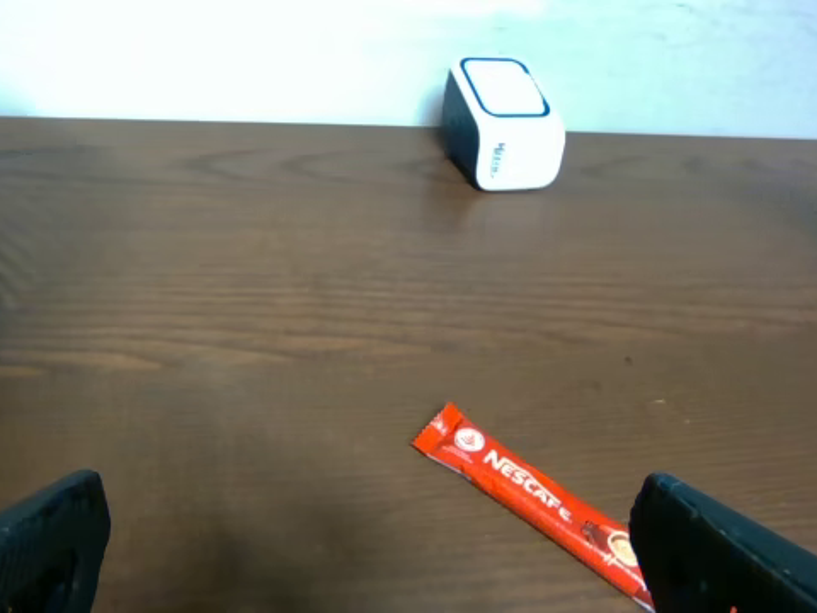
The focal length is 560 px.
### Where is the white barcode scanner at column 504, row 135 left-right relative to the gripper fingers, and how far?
right by 120 mm

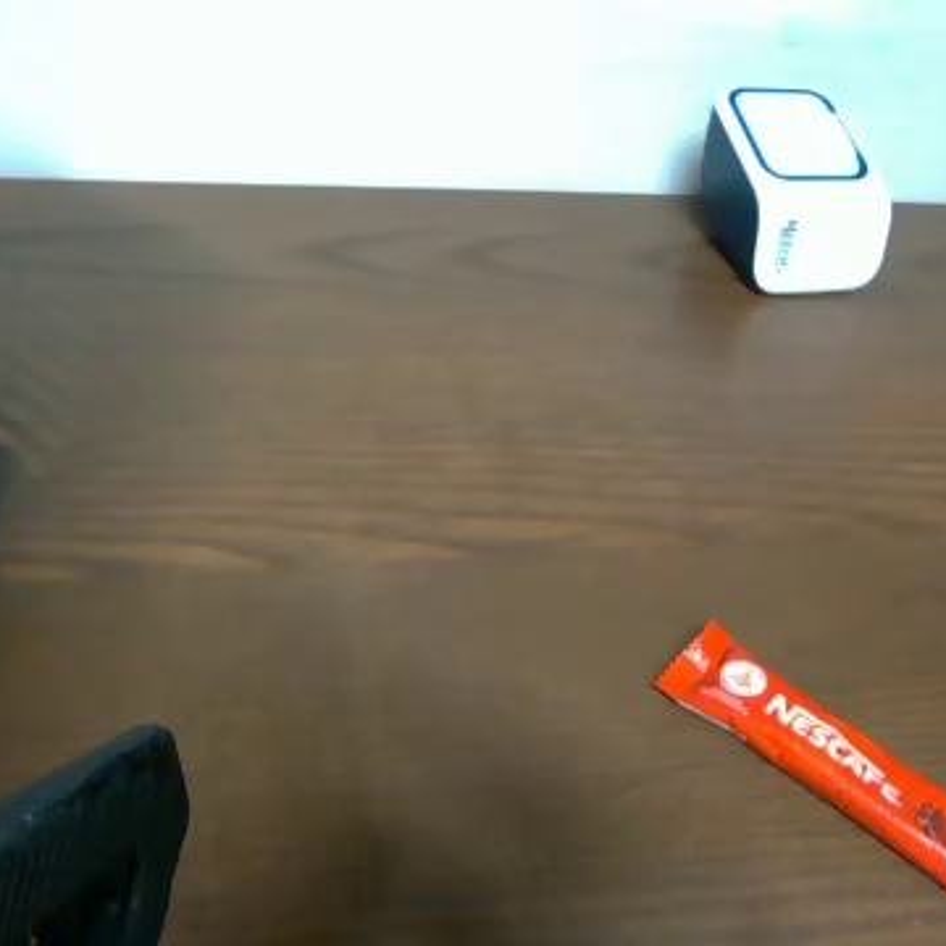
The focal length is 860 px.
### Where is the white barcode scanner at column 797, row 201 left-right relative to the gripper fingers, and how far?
right by 120 mm

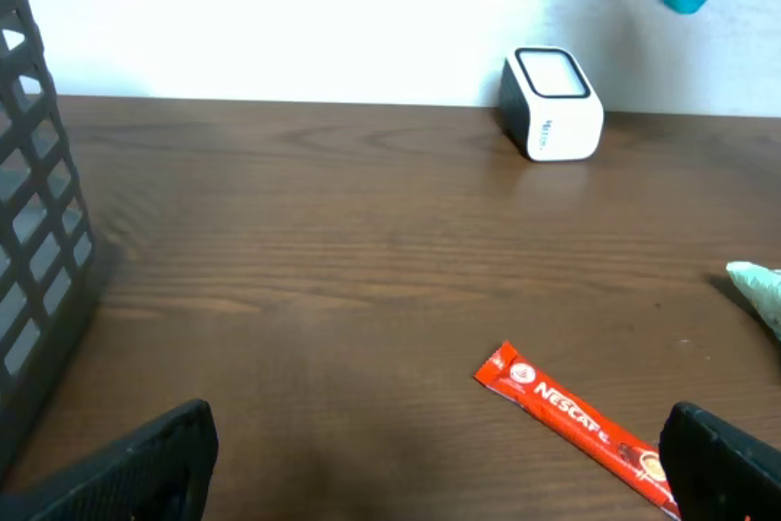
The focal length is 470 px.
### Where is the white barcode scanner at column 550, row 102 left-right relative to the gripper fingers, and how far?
right by 117 mm

